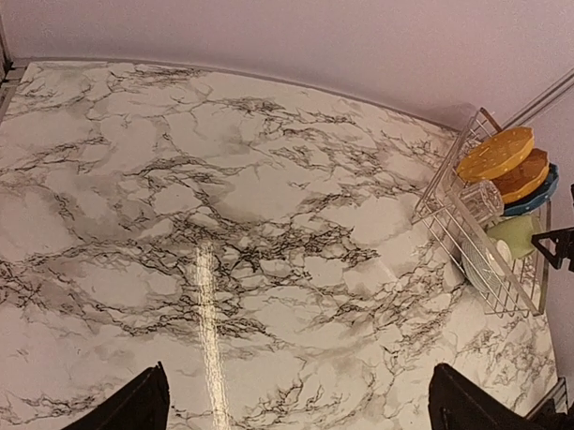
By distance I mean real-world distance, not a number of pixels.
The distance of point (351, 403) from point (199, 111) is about 442 mm.
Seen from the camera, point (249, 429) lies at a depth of 280 mm.
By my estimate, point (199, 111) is 432 mm from the camera.
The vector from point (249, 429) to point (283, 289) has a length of 167 mm.
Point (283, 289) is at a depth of 367 mm.
